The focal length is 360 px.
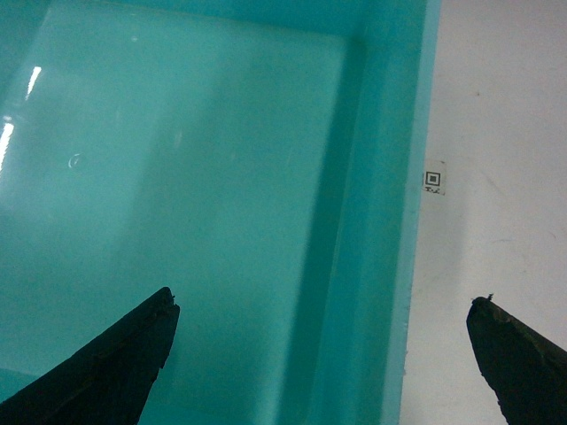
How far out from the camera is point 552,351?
0.079m

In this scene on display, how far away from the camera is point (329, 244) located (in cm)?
18.5

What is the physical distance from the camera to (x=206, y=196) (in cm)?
19.2

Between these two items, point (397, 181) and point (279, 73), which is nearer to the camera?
point (397, 181)

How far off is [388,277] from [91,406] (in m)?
0.070

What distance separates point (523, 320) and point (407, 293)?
0.125 meters

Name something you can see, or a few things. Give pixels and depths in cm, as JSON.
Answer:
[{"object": "small square code tag", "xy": [433, 181], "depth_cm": 19.5}]

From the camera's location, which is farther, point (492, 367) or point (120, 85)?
point (120, 85)

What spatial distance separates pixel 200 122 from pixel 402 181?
143mm

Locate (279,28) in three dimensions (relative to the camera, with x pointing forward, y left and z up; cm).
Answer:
(21.9, 0.7, 11.8)

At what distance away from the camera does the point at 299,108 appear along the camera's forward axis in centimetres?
20.6

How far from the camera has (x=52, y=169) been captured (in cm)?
19.6

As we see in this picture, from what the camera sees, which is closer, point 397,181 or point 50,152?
point 397,181

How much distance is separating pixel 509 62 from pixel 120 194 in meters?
0.243

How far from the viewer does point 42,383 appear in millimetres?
66

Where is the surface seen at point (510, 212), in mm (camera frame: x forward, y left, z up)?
(190, -118, 4)

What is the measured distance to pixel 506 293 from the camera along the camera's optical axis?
17.8 centimetres

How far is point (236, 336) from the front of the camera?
0.173 meters
